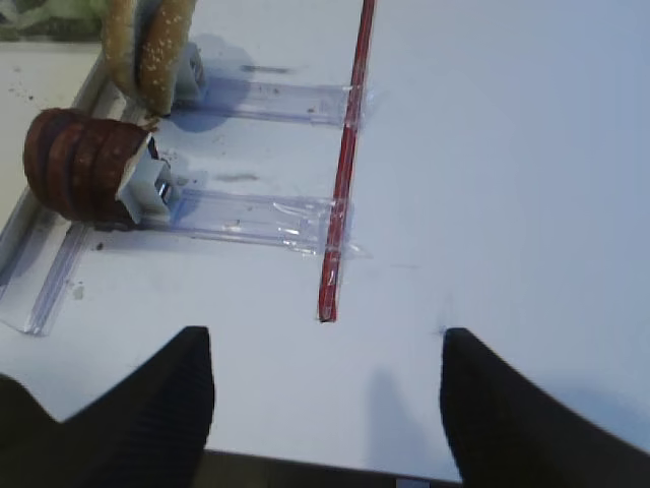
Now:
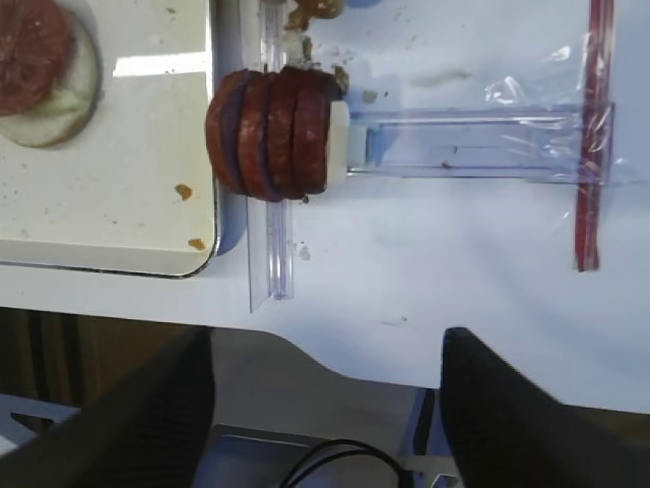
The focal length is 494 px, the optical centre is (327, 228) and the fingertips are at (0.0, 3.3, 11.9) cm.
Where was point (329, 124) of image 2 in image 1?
[136, 152]
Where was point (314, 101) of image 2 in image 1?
[129, 132]
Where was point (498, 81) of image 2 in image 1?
[277, 184]
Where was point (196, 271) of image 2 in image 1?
out of view
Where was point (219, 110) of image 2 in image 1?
[48, 117]
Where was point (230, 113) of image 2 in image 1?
[57, 121]
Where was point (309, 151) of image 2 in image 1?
[111, 162]
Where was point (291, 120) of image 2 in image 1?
[105, 138]
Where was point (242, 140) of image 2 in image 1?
[58, 138]
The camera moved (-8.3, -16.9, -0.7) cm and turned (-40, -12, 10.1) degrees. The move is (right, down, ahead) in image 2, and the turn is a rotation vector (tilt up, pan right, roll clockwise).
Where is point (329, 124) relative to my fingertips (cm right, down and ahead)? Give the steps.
Match in image 1: (136, 152)
Lens distortion: small
Corrected for the turn = (136, 152) rotated by (40, 12, -10.1) degrees = (144, -256)
Disparity in y = -256 - 124 = -380 px
Pixels from centre = -256 - 228 = -484 px
Depth = (focal length · move down - pixels from centre · move ahead) / disparity = (494 · (-16.9) - (-484) · (-0.7)) / (-380) = (-8348.6 - 338.8) / (-380) = -8687.4 / (-380) = 22.9 cm
Right of the camera = (x - centre x) · depth / focal length = (329 - 327) · 22.9 / 494 = 0.1 cm
Down from the camera = (y - centre y) · depth / focal length = (124 - 228) · 22.9 / 494 = -4.8 cm
From the fingertips = (right, down, depth) - fingertips = (0.1, -4.8, 22.9) - (0.0, 3.3, 11.9) = (0.1, -8.1, 11.0) cm
Is that point where the fingertips would close? no
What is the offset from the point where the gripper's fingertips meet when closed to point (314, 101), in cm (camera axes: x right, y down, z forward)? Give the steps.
Match in image 1: (129, 132)
Lens distortion: small
Corrected for the turn = (129, 132) rotated by (40, 12, -10.1) degrees = (123, -290)
Disparity in y = -290 - 101 = -391 px
Pixels from centre = -290 - 228 = -518 px
Depth = (focal length · move down - pixels from centre · move ahead) / disparity = (494 · (-16.9) - (-518) · (-0.7)) / (-391) = (-8348.6 - 362.6) / (-391) = -8711.2 / (-391) = 22.3 cm
Right of the camera = (x - centre x) · depth / focal length = (314 - 327) · 22.3 / 494 = -0.6 cm
Down from the camera = (y - centre y) · depth / focal length = (101 - 228) · 22.3 / 494 = -5.7 cm
From the fingertips = (right, down, depth) - fingertips = (-0.6, -5.7, 22.3) - (0.0, 3.3, 11.9) = (-0.6, -9.0, 10.4) cm
Is that point where the fingertips would close? no
